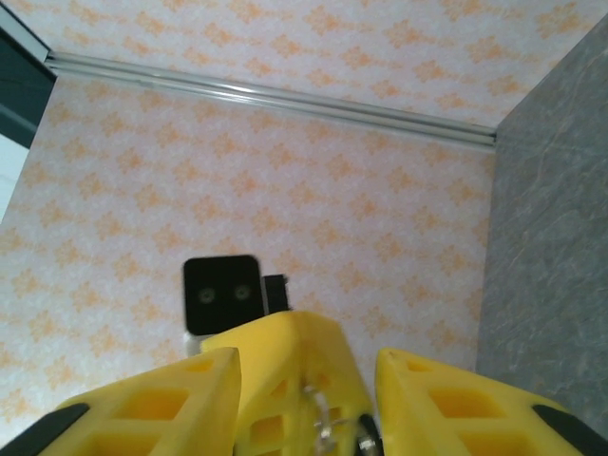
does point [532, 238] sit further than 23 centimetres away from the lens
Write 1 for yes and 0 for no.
1

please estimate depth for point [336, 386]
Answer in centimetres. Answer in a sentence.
Point [336, 386] is at a depth of 10.7 centimetres.

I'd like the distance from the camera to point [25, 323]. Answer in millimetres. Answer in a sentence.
The camera is separated from point [25, 323] by 707 millimetres.

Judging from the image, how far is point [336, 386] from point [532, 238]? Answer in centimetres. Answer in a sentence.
Measured point to point, point [336, 386] and point [532, 238] are 48.9 centimetres apart.

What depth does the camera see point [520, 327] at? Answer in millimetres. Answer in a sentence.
From the viewpoint of this photo, point [520, 327] is 483 millimetres away.

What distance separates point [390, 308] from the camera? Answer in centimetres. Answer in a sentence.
Point [390, 308] lies at roughly 69.5 centimetres from the camera.

